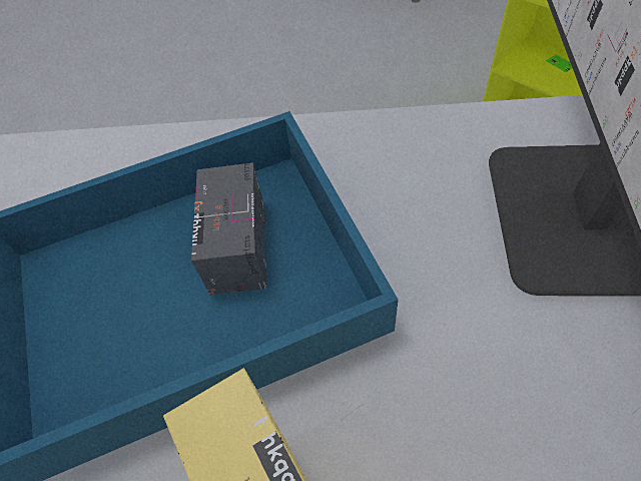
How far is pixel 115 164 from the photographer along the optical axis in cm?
71.9

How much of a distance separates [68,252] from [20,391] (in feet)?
0.611

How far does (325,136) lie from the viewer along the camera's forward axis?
2.356 ft

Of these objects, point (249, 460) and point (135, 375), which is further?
point (135, 375)

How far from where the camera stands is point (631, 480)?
17.64 inches

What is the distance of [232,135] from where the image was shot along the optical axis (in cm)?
62.6

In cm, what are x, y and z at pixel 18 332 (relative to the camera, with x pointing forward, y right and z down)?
(55.7, -34.2, 10.4)

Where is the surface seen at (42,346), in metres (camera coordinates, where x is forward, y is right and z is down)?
(0.561, -0.317, 0.121)

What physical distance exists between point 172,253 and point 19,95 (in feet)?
7.331

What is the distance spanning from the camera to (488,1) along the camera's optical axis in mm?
2462

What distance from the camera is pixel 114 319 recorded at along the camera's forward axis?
574 millimetres

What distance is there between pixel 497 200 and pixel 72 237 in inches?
21.54

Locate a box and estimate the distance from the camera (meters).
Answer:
(229, 229), 0.536 meters

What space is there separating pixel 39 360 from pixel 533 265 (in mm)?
566

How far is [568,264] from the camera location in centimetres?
56.2

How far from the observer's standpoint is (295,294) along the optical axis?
22.62 inches

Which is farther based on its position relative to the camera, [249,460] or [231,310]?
[231,310]
